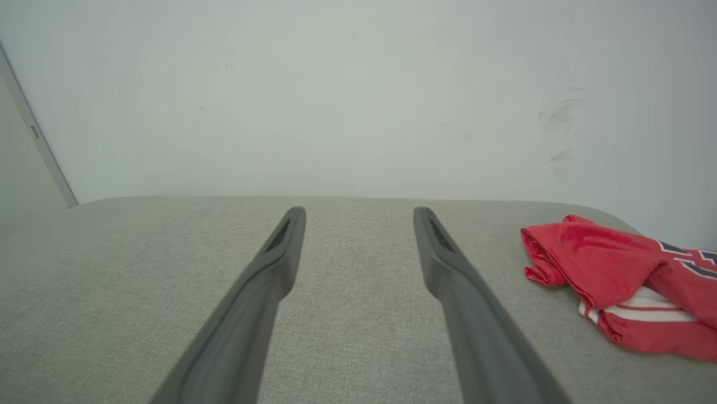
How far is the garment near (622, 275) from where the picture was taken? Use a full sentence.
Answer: The camera sees the garment near (622, 275) at a depth of 24.6 cm.
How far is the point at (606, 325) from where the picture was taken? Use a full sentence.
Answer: The camera sees the point at (606, 325) at a depth of 22.2 cm.
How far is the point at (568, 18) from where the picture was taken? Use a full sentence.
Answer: The camera sees the point at (568, 18) at a depth of 49.6 cm.
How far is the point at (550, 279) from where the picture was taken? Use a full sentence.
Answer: The camera sees the point at (550, 279) at a depth of 26.7 cm.
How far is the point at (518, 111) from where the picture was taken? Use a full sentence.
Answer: The camera sees the point at (518, 111) at a depth of 57.6 cm.
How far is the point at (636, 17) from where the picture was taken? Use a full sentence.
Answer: The camera sees the point at (636, 17) at a depth of 47.5 cm.
